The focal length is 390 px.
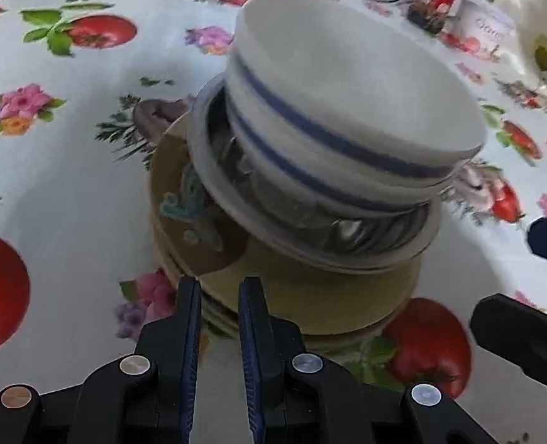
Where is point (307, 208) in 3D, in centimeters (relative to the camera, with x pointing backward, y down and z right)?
(-14.3, -0.5, 1.3)

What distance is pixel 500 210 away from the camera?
30.3cm

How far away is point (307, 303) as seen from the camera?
6.36 inches

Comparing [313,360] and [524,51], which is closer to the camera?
[313,360]

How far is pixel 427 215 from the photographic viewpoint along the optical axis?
17.3 cm

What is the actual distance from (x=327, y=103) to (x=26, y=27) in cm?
31.7

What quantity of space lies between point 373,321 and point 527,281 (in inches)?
7.40

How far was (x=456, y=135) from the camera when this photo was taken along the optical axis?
0.478 feet

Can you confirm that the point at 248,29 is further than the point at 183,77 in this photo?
No

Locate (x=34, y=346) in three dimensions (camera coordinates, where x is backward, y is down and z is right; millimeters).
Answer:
(-142, 58, -103)

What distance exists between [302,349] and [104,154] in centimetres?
17.8

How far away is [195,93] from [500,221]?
27.2cm

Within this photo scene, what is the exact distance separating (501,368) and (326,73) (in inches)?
8.30

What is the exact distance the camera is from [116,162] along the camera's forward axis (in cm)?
21.3

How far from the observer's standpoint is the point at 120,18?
1.010ft

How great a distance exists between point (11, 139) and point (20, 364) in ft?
0.47

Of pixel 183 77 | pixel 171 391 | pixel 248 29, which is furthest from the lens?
pixel 183 77

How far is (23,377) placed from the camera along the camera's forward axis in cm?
13.2

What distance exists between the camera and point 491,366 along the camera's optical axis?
0.678 feet

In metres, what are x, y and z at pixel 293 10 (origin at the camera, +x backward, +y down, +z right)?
(-0.159, -0.096, 0.012)

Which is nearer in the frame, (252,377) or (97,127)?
(252,377)

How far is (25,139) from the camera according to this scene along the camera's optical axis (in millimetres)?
200

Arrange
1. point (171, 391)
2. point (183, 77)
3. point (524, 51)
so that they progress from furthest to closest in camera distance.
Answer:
point (524, 51) → point (183, 77) → point (171, 391)
